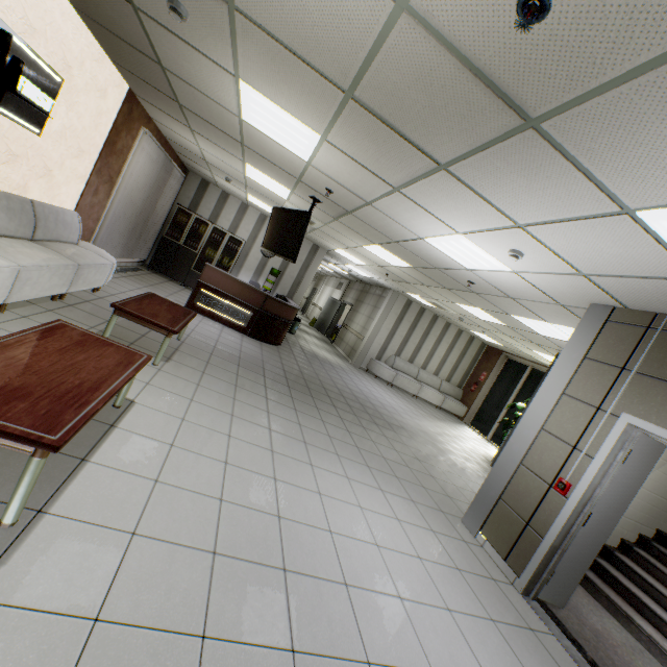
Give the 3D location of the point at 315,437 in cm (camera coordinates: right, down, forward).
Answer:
(-25, 145, 466)

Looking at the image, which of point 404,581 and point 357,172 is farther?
point 357,172

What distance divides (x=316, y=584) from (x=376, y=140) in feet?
12.0

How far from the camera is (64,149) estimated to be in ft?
15.3

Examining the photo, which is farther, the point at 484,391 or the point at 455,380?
the point at 455,380

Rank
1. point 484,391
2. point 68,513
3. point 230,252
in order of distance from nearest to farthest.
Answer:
point 68,513 < point 230,252 < point 484,391

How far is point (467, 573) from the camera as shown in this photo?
3.36m

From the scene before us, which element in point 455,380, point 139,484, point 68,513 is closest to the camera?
point 68,513

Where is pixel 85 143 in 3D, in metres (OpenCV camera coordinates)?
(-3.76, -2.89, 5.06)

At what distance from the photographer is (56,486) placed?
6.64 ft

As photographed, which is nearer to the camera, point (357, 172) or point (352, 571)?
point (352, 571)

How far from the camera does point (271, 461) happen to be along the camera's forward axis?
3504 millimetres

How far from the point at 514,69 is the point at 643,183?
1.09 m

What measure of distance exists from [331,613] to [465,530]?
2788mm

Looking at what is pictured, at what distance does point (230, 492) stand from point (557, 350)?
823 cm

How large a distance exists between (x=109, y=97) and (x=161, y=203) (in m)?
4.16

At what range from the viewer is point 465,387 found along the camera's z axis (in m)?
14.3

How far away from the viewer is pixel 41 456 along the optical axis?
5.40ft

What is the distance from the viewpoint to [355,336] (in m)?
14.1

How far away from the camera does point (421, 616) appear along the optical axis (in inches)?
98.9

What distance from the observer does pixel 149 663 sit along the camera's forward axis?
1459mm

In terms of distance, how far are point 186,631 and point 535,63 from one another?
10.9ft

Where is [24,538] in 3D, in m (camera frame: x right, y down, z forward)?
(-1.55, 1.03, 1.67)
